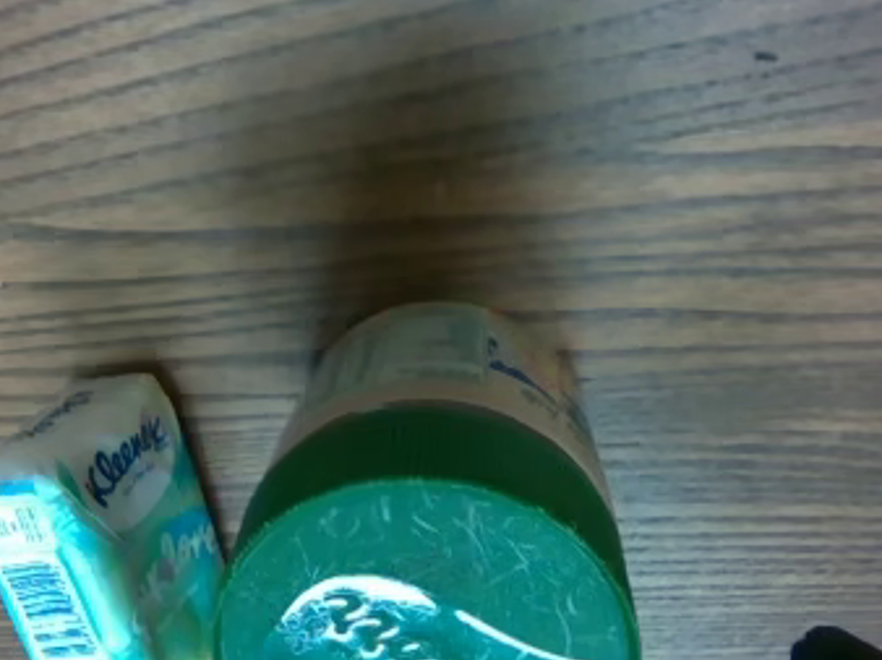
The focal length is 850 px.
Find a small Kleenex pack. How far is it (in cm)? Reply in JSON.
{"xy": [84, 494], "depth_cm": 16.9}
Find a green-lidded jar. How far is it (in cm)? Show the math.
Pixel: (426, 632)
Edge pixels: (223, 604), (614, 526)
Span in pixels = √((614 − 223)² + (604 − 526)²) = 399 px
Actual span ≈ 6.0 cm
Depth = focal length × actual span ÷ span in pixels = 850 × 6.0 ÷ 399 = 12.8 cm
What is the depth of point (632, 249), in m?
0.19
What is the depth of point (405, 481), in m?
0.12
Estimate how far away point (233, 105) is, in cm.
18.3
